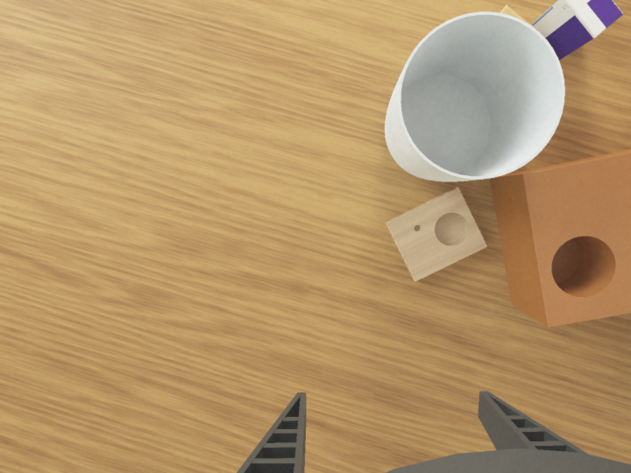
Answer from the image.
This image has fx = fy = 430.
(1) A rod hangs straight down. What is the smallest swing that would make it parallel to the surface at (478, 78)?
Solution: 4 deg
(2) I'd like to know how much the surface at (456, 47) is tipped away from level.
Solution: 89 deg
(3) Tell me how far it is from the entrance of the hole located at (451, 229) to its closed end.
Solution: 1.0 centimeters
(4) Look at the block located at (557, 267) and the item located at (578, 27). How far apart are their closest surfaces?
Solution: 8.3 centimeters
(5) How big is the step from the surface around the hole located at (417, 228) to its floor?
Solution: 0.4 centimeters
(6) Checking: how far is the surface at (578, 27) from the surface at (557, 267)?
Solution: 17.8 centimeters
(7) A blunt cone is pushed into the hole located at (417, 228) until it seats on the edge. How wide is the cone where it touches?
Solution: 0.6 centimeters
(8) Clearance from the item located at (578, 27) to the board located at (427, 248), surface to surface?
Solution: 13.0 centimeters
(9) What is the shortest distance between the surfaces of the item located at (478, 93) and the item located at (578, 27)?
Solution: 6.2 centimeters
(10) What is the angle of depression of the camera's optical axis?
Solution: 84 deg
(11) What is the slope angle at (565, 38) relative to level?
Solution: 90 deg
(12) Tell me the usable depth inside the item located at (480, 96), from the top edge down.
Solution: 10.8 centimeters
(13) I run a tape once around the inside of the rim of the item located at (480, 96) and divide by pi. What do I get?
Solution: 9.1 centimeters
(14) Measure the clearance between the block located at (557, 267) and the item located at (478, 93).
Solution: 1.5 centimeters
